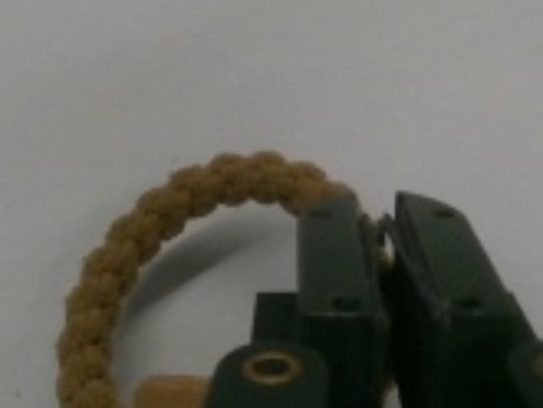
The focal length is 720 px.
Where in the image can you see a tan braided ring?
[149,228]

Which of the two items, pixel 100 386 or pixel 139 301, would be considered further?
pixel 139 301

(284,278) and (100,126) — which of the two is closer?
(284,278)

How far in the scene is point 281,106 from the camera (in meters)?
0.16

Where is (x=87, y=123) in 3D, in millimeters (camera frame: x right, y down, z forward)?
(-39, -17, 156)

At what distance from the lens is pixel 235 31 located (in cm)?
16.6

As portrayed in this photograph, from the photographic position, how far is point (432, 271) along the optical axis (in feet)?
0.28

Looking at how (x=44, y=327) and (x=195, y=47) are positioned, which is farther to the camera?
(x=195, y=47)

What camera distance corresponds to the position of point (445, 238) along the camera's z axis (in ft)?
0.30

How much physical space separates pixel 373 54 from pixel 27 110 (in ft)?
0.25

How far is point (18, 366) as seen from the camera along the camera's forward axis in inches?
5.15

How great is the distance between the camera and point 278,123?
0.505ft

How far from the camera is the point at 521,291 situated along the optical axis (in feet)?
0.44

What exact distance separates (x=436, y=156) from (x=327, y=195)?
0.04m

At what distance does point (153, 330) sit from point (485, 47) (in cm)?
9.6

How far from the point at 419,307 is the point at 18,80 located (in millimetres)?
115

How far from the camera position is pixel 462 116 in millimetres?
153

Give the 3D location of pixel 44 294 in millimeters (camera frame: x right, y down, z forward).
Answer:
(-43, 17, 137)
